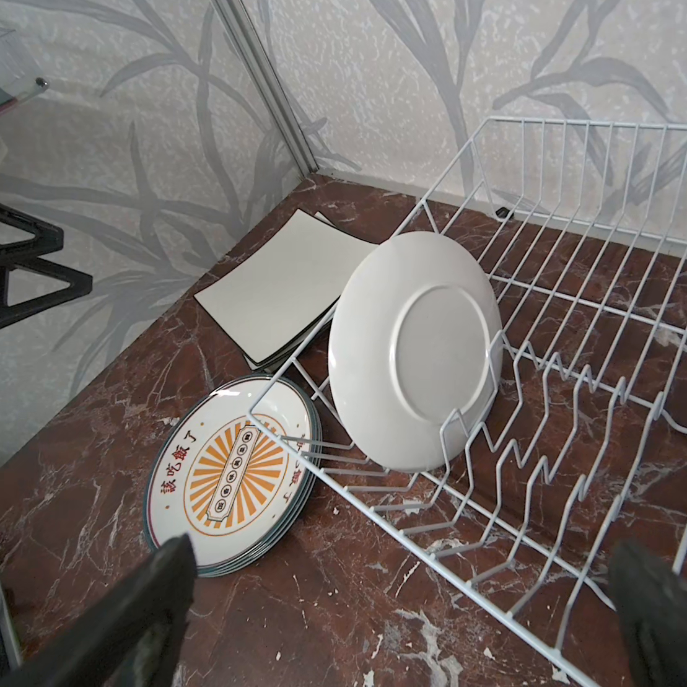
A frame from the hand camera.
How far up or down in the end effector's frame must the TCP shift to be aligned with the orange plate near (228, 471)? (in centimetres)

26.1 down

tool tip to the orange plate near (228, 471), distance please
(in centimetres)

42.3

